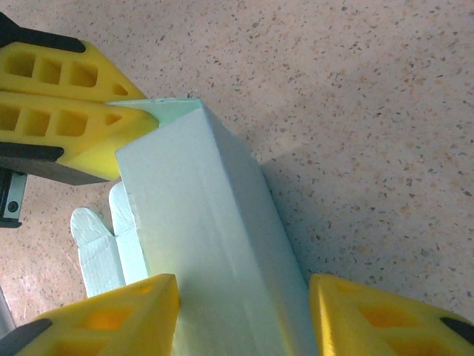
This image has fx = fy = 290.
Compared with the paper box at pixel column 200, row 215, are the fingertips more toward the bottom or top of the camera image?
bottom
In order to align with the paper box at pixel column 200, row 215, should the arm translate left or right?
left
